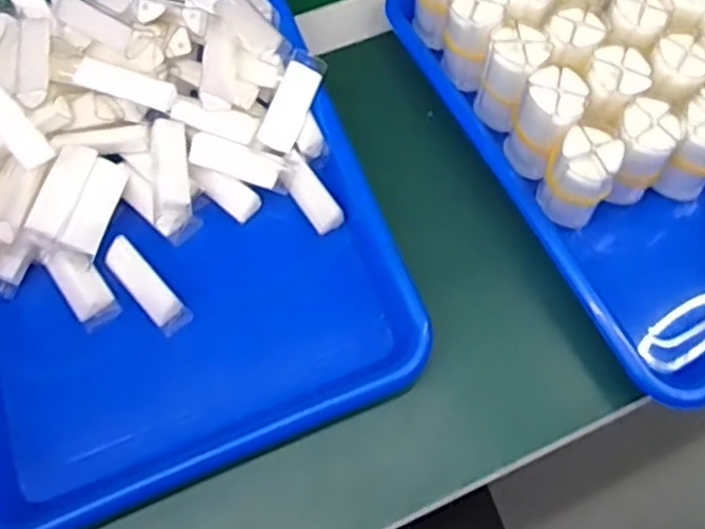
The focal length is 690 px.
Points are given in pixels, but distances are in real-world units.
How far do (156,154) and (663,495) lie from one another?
0.864 m

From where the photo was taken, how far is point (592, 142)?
1.198 feet

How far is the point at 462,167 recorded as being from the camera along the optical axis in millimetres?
467

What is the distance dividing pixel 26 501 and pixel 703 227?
0.453m

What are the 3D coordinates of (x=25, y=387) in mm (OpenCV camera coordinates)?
(-181, 65, 412)

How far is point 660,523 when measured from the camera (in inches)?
38.27

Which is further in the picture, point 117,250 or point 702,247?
point 702,247

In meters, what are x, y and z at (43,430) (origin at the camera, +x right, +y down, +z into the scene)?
(-0.167, 0.087, 0.405)

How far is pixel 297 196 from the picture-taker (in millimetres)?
427

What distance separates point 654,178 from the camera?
40.6cm

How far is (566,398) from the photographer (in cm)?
45.5

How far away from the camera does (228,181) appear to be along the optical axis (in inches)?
17.10

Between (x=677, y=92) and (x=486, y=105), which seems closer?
(x=677, y=92)

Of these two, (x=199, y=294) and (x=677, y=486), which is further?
(x=677, y=486)

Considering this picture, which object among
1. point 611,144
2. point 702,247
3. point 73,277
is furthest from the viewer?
point 702,247

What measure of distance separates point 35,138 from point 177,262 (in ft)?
0.358

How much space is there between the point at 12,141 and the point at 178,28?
0.386 ft

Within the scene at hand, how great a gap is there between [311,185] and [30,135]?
0.541 feet

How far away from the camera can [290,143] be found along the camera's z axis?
0.431 metres

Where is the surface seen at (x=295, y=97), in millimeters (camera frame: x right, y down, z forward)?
(-36, -106, 428)

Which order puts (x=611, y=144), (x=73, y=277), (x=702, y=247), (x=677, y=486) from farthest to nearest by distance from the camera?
(x=677, y=486)
(x=702, y=247)
(x=73, y=277)
(x=611, y=144)

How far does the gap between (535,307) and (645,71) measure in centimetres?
16.8

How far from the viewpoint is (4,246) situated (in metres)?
0.410
